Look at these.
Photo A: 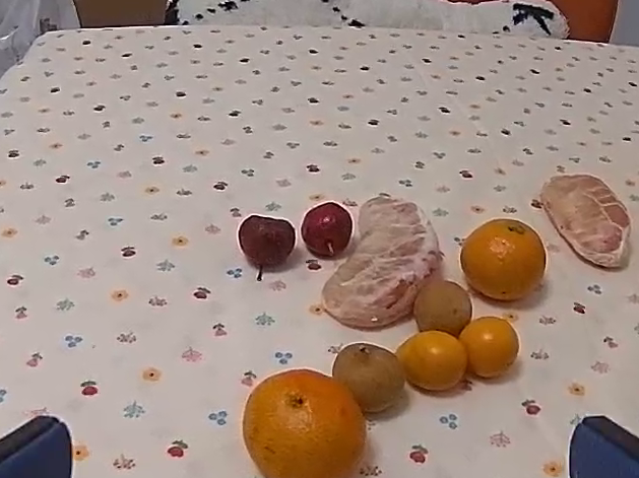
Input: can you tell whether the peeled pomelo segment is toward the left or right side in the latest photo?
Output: Right
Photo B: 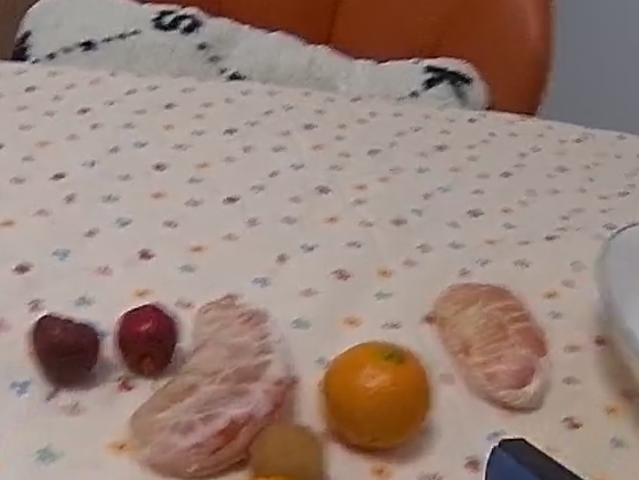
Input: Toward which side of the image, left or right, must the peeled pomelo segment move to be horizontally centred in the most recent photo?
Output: Right
